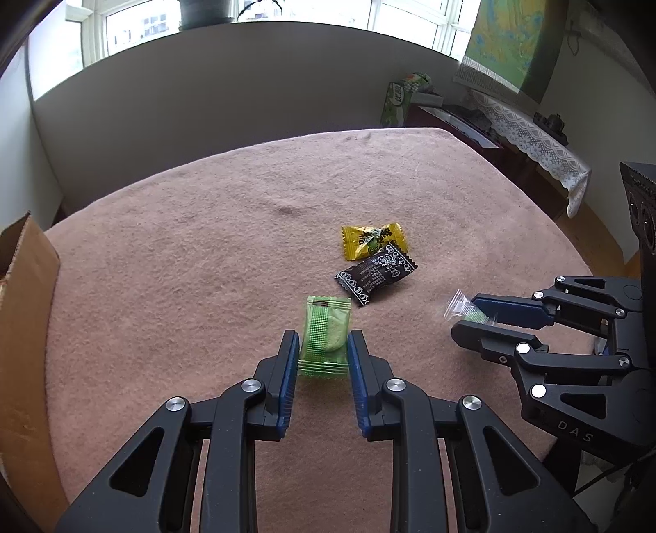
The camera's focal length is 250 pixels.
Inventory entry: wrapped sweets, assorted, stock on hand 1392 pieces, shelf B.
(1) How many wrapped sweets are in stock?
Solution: 1392 pieces
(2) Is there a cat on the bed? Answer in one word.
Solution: No
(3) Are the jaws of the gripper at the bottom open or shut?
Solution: The gripper's jaws are open.
(4) depth of the green snack packet at 326,340
I need it in centimeters.
Solution: 12.1 cm
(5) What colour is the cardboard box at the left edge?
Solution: Brown
(6) Give the depth of the black snack at 375,273 relative to the camera. I need it in centimeters.
Solution: 16.2 cm
